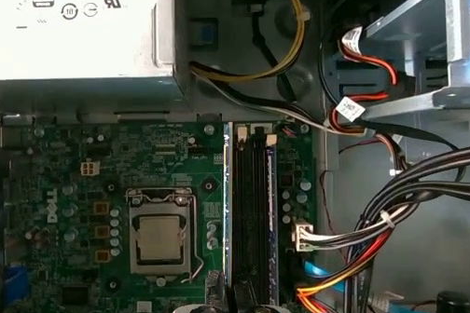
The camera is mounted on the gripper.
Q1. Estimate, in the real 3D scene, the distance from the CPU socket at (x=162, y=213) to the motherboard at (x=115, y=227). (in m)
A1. I get 0.039 m.

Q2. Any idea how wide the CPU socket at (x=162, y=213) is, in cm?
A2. That'd be about 4.5 cm.

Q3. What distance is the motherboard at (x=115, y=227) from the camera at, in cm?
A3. Roughly 28.3 cm from the viewpoint.

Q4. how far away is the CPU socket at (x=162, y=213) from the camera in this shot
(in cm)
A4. Somewhere near 27.9 cm.

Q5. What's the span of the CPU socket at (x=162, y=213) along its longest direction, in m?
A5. Roughly 0.066 m at its longest.

